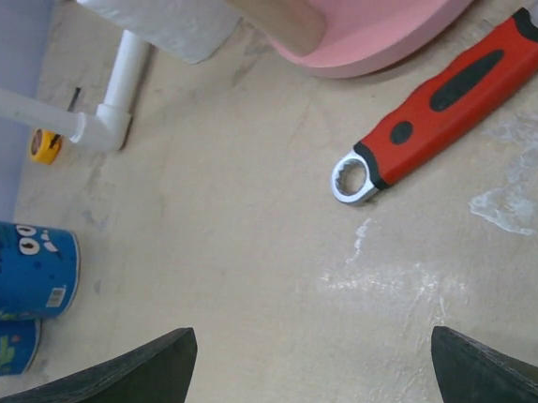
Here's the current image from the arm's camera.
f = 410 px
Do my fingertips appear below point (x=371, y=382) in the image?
No.
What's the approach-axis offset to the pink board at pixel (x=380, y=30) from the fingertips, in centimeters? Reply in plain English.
Depth-wise, along the approach, the pink board at pixel (x=380, y=30) lies in front of the fingers by 15.5 cm.
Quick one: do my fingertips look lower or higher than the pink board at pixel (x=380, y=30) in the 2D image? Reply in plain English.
The fingertips are lower in the 2D image.
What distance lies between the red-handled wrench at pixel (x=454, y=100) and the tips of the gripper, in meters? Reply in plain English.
The red-handled wrench at pixel (x=454, y=100) sits 0.137 m from the gripper's fingertips.
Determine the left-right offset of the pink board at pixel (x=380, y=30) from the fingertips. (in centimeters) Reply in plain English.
The lateral offset of the pink board at pixel (x=380, y=30) from the gripper fingertips is 3.9 cm right.
